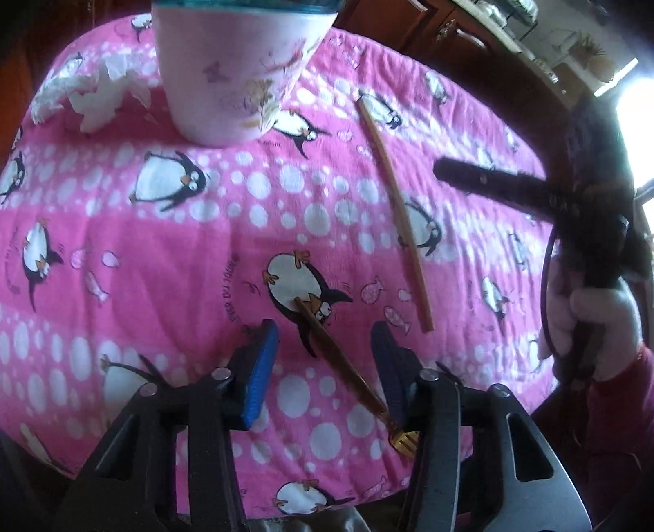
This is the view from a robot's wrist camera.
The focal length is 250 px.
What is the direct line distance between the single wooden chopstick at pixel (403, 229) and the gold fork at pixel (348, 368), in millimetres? About 112 mm
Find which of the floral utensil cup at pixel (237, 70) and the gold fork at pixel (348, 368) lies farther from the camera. The gold fork
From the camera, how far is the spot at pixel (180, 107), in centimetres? About 12.0 cm
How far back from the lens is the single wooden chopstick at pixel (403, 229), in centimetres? About 18.8 cm
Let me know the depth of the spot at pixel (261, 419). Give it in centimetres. About 11.3 cm
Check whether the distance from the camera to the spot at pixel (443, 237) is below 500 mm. Yes
